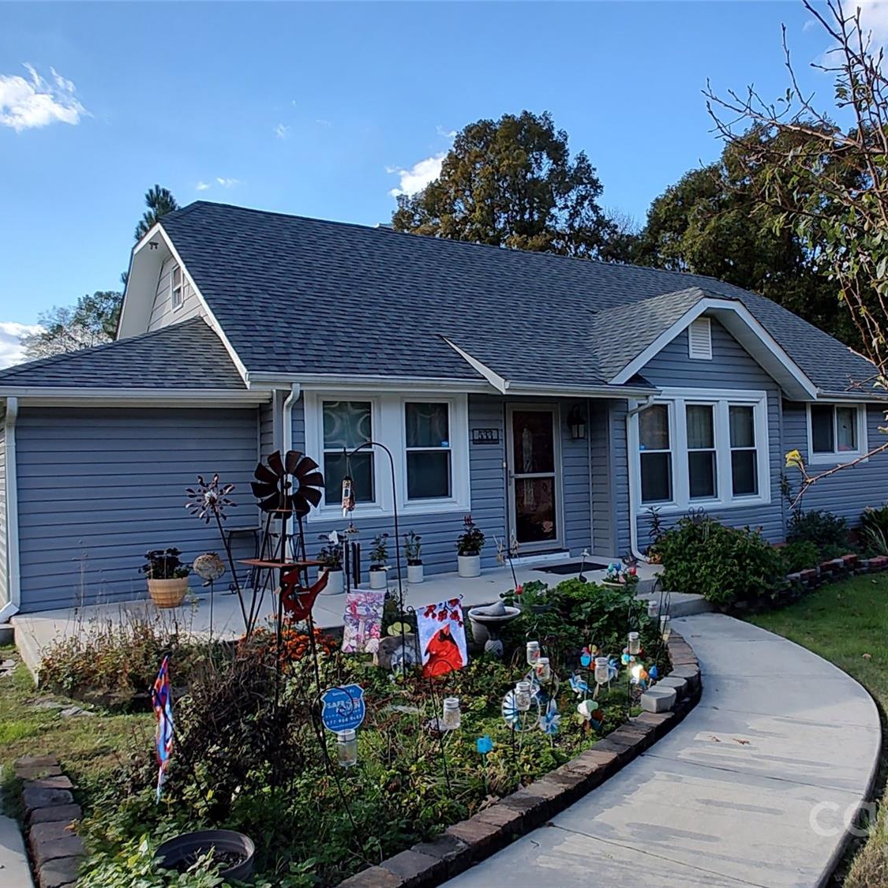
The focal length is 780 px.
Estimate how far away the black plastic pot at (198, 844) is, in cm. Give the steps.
Opposite edges: (159, 845), (255, 862)
Actual size: about 36.2 cm
Size in the image = sqrt((255 - 159)^2 + (862 - 845)^2) = 97 px
Distance = focal length * actual size / size in the image = 780 * 36.2 / 97 = 291.1 cm
